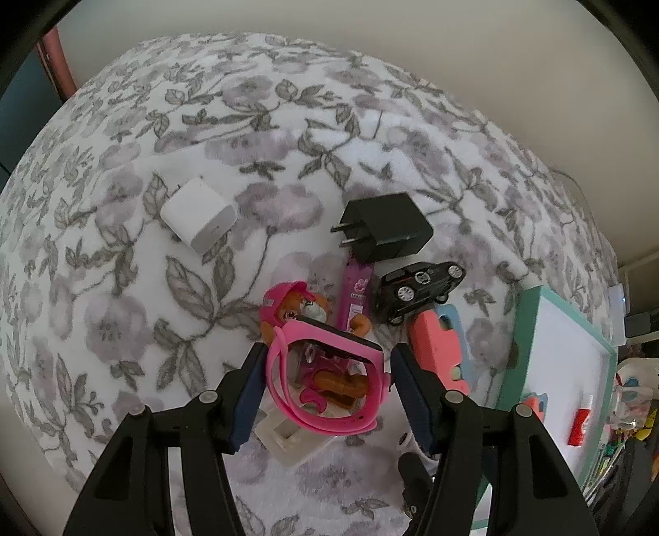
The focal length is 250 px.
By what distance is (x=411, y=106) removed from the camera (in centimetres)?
24.0

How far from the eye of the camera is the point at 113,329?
13.8cm

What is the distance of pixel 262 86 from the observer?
218 mm

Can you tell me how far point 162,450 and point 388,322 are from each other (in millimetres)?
149

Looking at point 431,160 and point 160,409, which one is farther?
point 431,160

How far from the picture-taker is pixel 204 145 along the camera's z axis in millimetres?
169

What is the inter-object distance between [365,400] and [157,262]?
166 mm

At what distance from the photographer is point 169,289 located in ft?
0.50

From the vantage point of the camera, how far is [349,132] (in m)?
0.21

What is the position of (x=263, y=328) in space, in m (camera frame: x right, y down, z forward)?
(-0.035, 0.024, 0.134)

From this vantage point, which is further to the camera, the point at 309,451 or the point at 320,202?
the point at 320,202

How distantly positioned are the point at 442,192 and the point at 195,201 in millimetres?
205

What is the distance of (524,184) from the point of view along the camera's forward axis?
239mm

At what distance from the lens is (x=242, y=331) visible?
155 mm

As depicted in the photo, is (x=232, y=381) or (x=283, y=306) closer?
(x=232, y=381)

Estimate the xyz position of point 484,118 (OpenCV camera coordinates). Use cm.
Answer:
(23.3, -24.6, 26.5)

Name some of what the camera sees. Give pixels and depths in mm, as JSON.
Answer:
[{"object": "pale plastic clip", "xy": [288, 440], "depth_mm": 119}, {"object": "white charger", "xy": [199, 219], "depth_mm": 145}]

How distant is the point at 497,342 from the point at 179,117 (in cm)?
38.5
